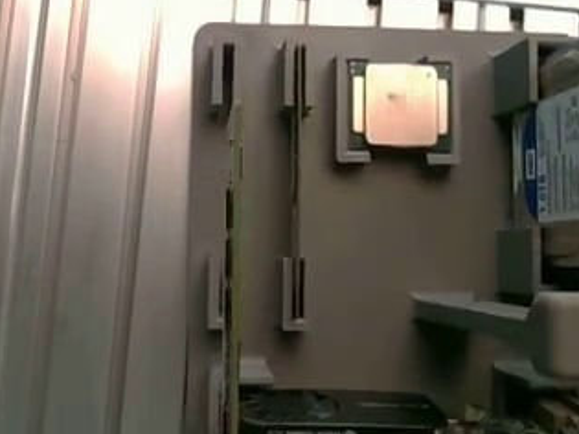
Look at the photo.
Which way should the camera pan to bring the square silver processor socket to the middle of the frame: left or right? right
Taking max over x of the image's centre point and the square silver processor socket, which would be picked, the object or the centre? the object
